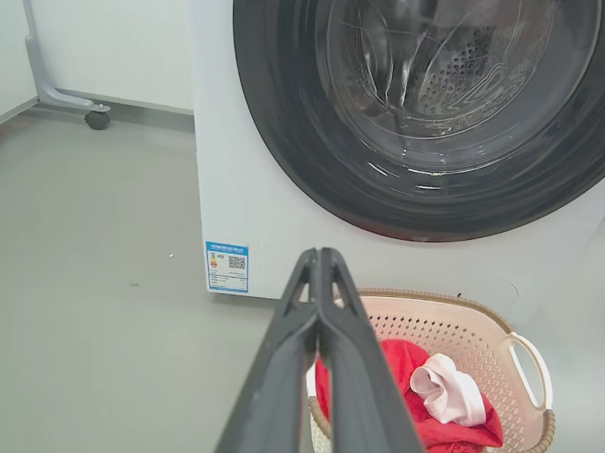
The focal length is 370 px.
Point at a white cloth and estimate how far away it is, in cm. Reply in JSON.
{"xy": [446, 386], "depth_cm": 49.9}
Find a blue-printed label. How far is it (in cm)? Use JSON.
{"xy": [225, 255], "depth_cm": 60.7}
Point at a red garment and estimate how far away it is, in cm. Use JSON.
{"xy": [449, 439], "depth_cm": 45.2}
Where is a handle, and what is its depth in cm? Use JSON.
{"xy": [516, 336], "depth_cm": 51.1}
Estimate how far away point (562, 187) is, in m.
0.48
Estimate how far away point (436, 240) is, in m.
0.53
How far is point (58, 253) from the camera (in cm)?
70.9
